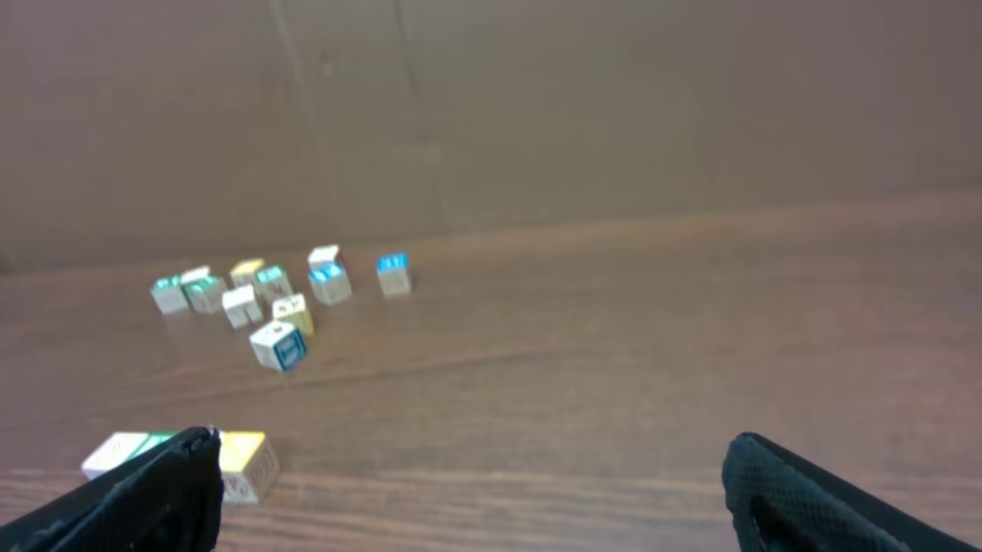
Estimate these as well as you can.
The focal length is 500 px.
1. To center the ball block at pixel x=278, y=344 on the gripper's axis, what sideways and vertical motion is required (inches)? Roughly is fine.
7 inches left, 6 inches down
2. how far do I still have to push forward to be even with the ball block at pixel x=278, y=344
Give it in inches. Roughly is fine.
approximately 11 inches
